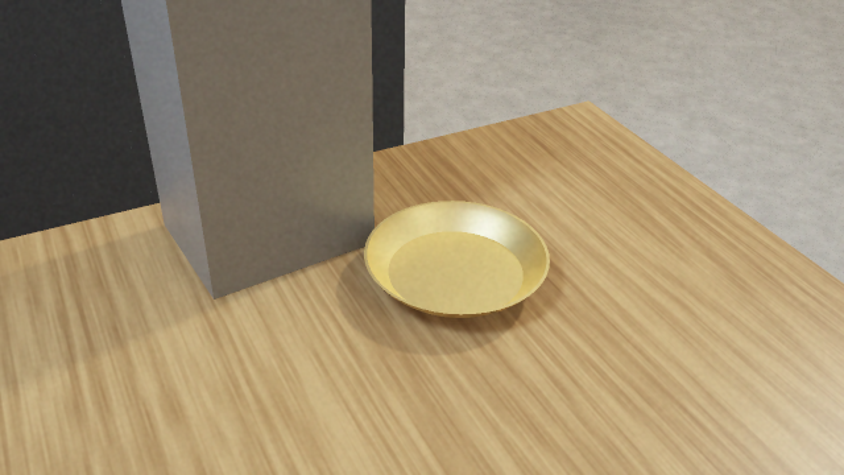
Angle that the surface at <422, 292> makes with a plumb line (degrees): 90 deg
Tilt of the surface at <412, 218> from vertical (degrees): 40 deg
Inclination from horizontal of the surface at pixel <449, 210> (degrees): 51 deg
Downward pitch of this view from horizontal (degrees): 36 deg
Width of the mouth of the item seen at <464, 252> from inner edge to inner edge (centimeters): 10 cm
